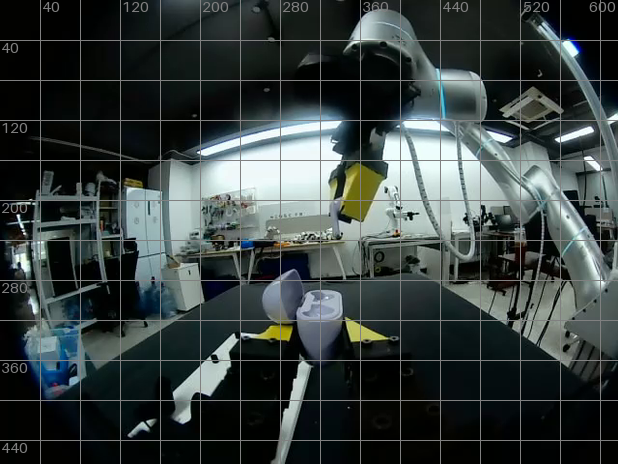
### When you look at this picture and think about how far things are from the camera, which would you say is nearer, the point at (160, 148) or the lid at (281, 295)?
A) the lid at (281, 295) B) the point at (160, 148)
A)

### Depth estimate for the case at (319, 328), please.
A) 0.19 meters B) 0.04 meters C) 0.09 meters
C)

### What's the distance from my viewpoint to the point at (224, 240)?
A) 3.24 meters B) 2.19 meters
A)

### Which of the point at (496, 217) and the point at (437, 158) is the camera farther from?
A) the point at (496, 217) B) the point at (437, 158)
B)

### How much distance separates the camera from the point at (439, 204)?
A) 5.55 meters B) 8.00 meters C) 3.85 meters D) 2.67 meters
D)

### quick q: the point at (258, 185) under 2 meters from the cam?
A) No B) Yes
A)

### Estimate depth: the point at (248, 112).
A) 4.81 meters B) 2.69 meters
B)

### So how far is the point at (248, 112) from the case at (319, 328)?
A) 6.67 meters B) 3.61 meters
B)

